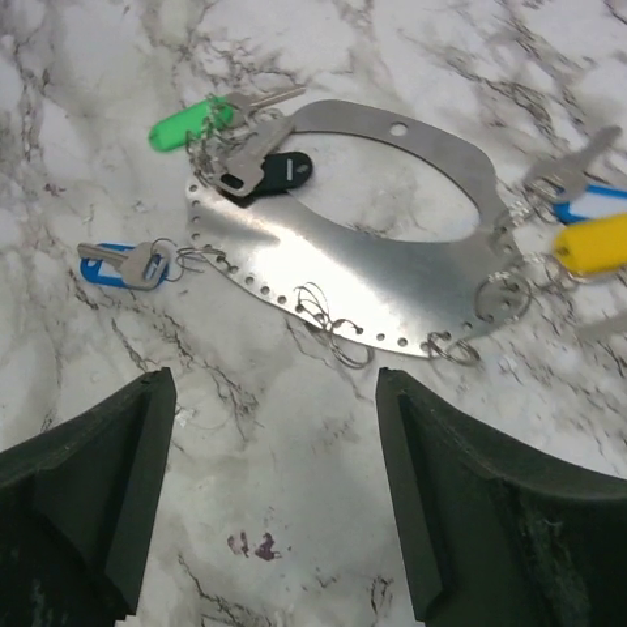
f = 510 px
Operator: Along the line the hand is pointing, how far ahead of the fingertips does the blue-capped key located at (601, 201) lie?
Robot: About 0.101 metres
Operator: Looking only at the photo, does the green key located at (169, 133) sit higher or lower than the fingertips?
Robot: Higher
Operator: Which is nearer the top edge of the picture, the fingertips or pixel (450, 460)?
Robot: The fingertips
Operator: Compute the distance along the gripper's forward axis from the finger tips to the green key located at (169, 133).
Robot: About 0.176 metres
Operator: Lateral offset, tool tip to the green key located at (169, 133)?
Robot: Left 0.062 metres
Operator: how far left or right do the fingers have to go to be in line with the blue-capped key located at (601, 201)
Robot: Right 0.142 metres
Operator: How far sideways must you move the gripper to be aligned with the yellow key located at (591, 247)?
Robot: Right 0.131 metres
